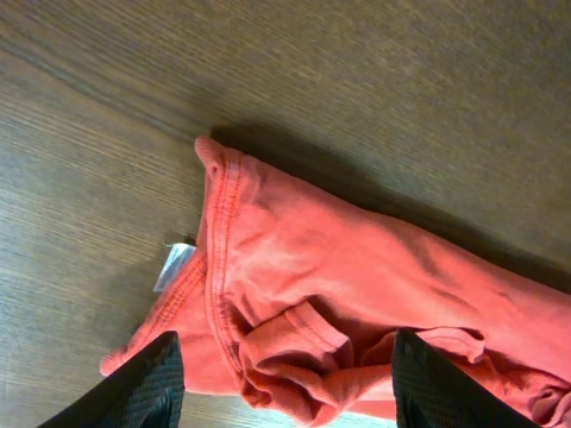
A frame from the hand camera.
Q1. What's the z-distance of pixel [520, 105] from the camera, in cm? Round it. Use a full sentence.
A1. The camera is separated from pixel [520, 105] by 22cm.

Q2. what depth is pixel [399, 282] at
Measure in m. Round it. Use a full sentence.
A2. The distance from the camera to pixel [399, 282] is 0.22m.

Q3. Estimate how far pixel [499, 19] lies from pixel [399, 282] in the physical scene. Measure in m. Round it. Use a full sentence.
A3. The direct distance between pixel [399, 282] and pixel [499, 19] works out to 0.15m.

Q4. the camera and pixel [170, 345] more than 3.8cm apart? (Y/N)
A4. Y

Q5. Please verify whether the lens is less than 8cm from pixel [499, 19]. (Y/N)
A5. N

